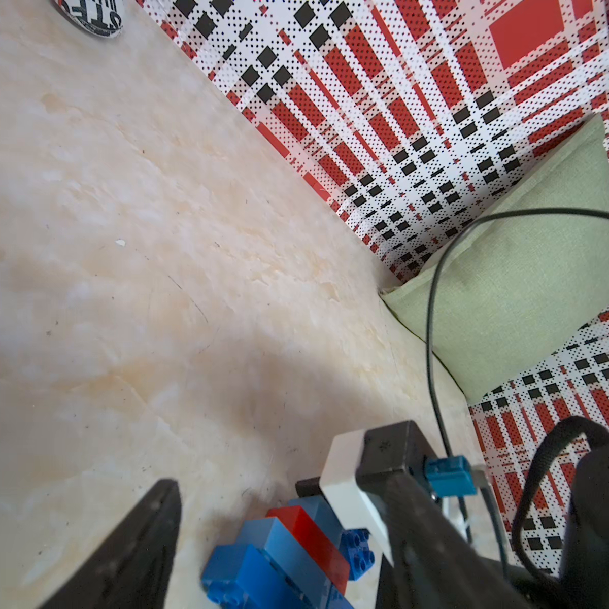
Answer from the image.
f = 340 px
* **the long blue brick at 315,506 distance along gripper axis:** 9.7 cm
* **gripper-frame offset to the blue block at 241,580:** left 2.2 cm, then down 12.3 cm, then forward 4.0 cm
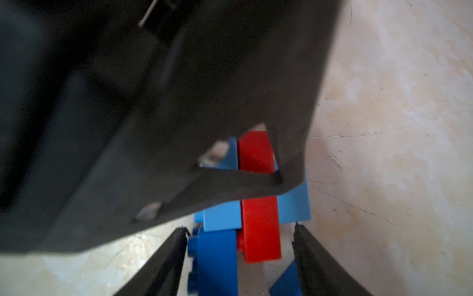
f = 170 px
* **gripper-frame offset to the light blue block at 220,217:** left 0.9 cm, then up 1.8 cm, then back 0.1 cm
